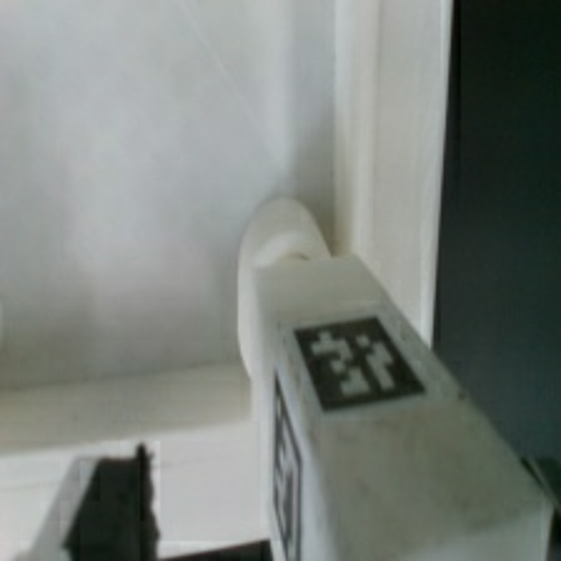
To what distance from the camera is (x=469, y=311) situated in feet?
0.532

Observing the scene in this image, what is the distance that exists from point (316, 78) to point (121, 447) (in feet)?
0.309

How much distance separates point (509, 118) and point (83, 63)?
150mm

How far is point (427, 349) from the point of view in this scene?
8.2 cm

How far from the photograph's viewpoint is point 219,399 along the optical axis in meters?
0.138

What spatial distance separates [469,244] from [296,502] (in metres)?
0.113

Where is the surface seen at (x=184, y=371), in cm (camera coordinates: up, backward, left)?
(-2.0, -15.0, 3.8)

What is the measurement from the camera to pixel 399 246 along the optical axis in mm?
124

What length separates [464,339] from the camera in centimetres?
16.5

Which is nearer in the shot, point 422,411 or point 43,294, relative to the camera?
point 422,411

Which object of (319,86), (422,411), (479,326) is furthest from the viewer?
(479,326)

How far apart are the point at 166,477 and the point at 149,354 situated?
0.030 meters

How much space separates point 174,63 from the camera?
131 millimetres

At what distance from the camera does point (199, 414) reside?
0.133 metres

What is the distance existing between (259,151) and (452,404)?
0.087 m

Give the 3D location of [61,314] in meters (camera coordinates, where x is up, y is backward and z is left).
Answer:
(-0.008, -0.143, 0.080)

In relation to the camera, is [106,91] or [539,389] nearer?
[106,91]

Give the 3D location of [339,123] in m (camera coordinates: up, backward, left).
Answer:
(0.029, -0.136, -0.019)

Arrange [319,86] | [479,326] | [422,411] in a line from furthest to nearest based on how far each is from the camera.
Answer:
[479,326] → [319,86] → [422,411]

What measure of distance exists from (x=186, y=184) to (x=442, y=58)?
0.279ft

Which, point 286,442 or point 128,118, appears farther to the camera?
point 128,118

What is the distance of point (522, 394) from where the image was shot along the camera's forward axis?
173mm

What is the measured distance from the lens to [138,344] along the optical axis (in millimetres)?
148
